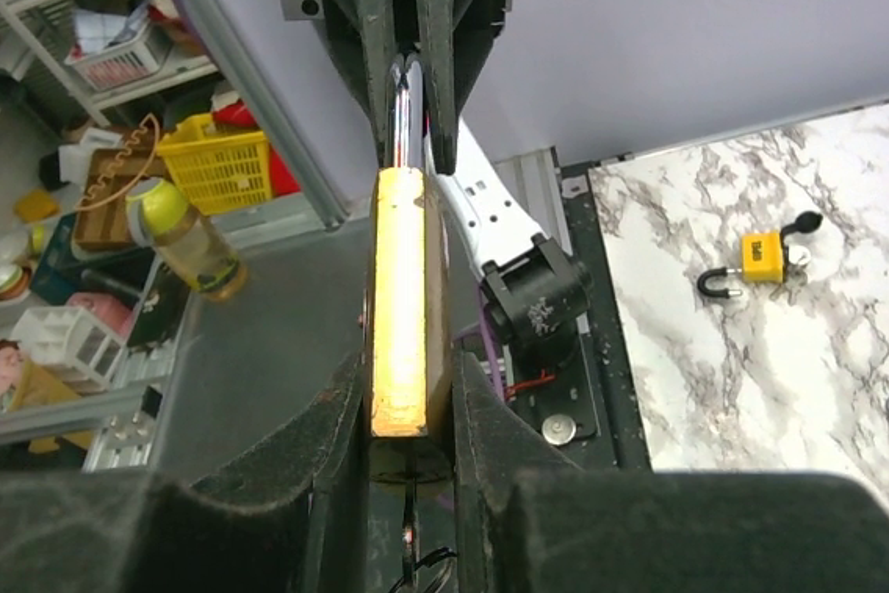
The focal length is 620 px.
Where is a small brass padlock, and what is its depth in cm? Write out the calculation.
Location: (767, 257)
Edges: (752, 234), (771, 282)
Size in the image = √((771 - 752)² + (282 - 234)²) = 52 px
Actual size ≈ 4.9 cm
Distance = focal length · actual size / size in the image = 620 · 4.9 / 52 = 58.4 cm
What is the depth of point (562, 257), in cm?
49.2
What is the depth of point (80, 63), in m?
2.05
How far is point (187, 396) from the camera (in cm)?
72.0
